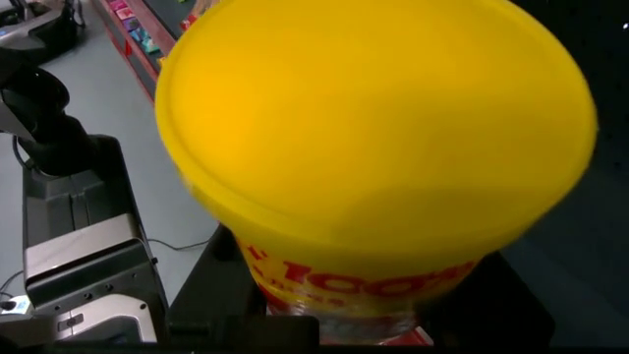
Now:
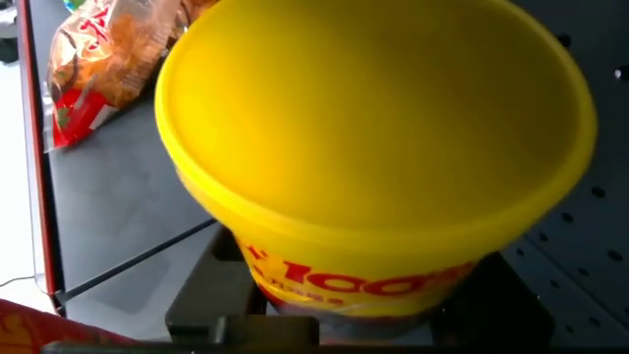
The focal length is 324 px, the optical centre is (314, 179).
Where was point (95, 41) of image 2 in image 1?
out of view
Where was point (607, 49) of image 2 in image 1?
out of view
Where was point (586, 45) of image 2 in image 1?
out of view
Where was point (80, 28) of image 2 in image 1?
out of view
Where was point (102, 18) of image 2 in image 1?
out of view
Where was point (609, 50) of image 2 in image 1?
out of view
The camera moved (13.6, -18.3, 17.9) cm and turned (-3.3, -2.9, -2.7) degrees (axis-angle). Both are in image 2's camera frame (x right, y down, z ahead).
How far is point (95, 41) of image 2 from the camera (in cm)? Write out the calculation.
Same point in image 1: out of view, so can't triangulate
Depth by eye ≈ 30.4 cm
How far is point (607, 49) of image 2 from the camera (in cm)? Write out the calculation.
Same point in image 1: out of view, so can't triangulate
Depth by eye ≈ 12.0 cm
